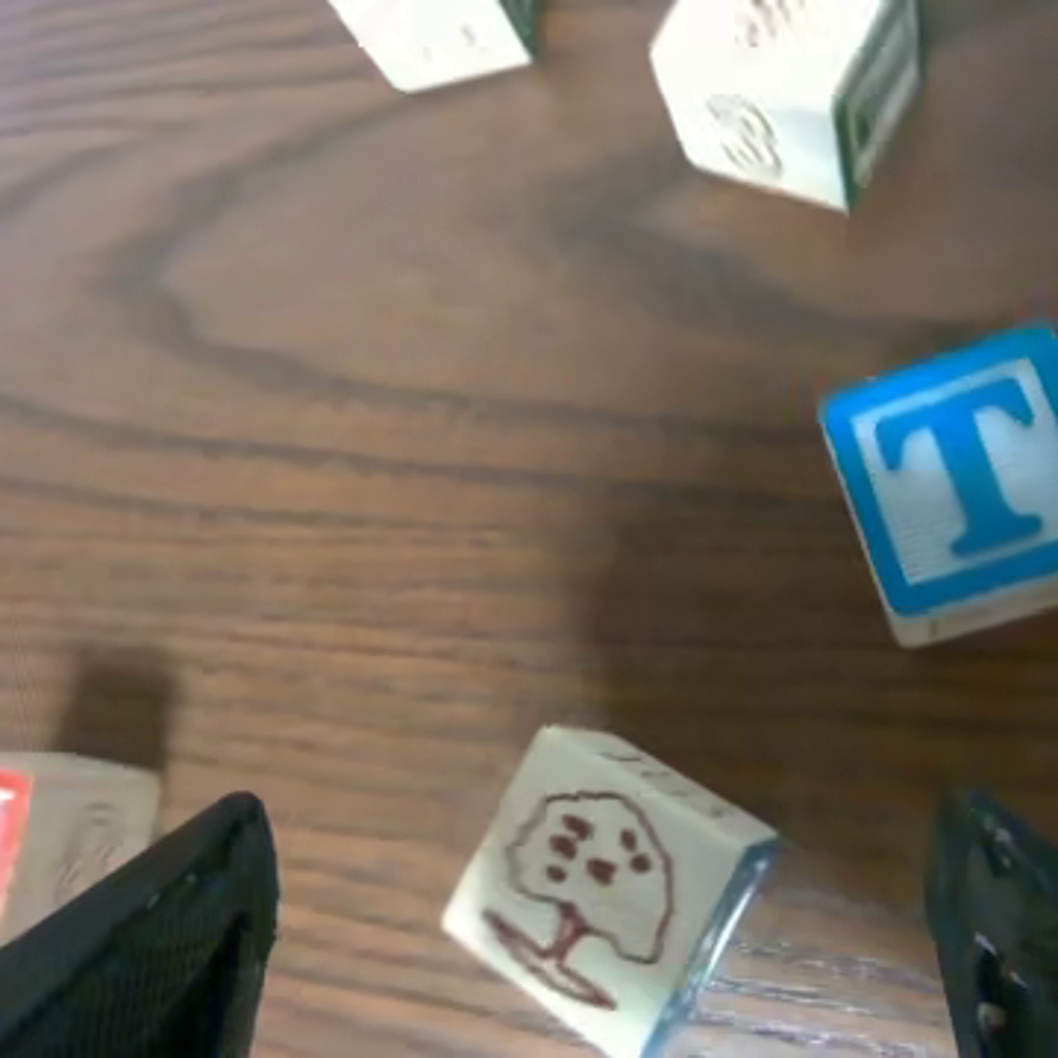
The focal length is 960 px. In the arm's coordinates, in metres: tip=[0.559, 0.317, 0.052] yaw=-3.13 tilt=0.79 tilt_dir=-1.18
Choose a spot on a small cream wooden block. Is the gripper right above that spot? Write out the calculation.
Small cream wooden block: pixel (615, 868)
Spot straight below the gripper: (650, 865)
Offset right in the image ~ -0.004 m
Offset up in the image ~ -0.001 m
Image right, in the arm's axes = (cos(yaw), sin(yaw)) = (cos(-3.13), sin(-3.13)) = (-1.000, -0.012)
Image up, in the arm's axes = (-sin(yaw), cos(yaw)) = (0.012, -1.000)
Move = offset right * image right + offset up * image up = -0.004 * (-1.000, -0.012) + (-0.001) * (0.012, -1.000) = (0.004, 0.001) m
New position = tip + move = (0.559, 0.317) + (0.004, 0.001) = (0.563, 0.318) m
Length of the move = sqrt(0.004**2 + 0.001**2) = 0.004 m
Lined up (within 0.02 m)? 0.004 < 0.02, so yes
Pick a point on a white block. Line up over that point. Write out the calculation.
White block: pixel (994, 512)
Spot straight below the gripper: (650, 865)
Offset right in the image ~ 0.042 m
Offset up in the image ~ 0.041 m
Image right, in the arm's axes = (cos(yaw), sin(yaw)) = (cos(-3.13), sin(-3.13)) = (-1.000, -0.012)
Image up, in the arm's axes = (-sin(yaw), cos(yaw)) = (0.012, -1.000)
Move = offset right * image right + offset up * image up = 0.042 * (-1.000, -0.012) + 0.041 * (0.012, -1.000) = (-0.042, -0.042) m
New position = tip + move = (0.559, 0.317) + (-0.042, -0.042) = (0.517, 0.275) m
Length of the move = sqrt((-0.042)**2 + (-0.042)**2) = 0.059 m
Lined up already (within 0.02 m)? 0.059 >= 0.02, so no
